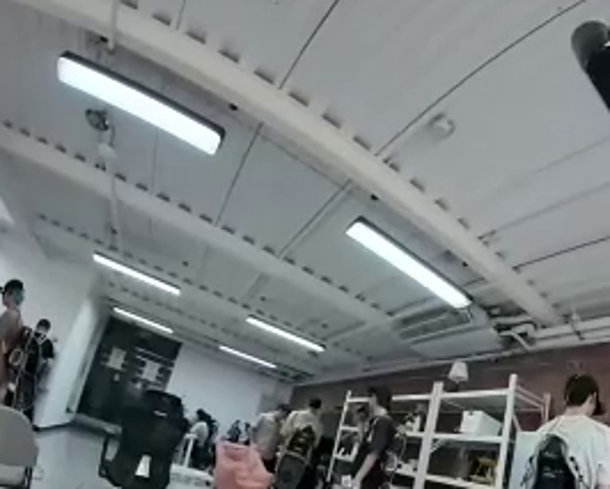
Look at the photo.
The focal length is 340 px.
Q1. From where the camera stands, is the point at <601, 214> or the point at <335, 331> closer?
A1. point at <601, 214>

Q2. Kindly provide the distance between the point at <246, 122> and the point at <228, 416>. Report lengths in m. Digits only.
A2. 4.80

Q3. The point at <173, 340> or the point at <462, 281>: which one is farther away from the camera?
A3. point at <173, 340>

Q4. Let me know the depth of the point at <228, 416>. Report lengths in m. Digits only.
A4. 5.66

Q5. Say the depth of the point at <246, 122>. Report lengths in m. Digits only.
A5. 2.77

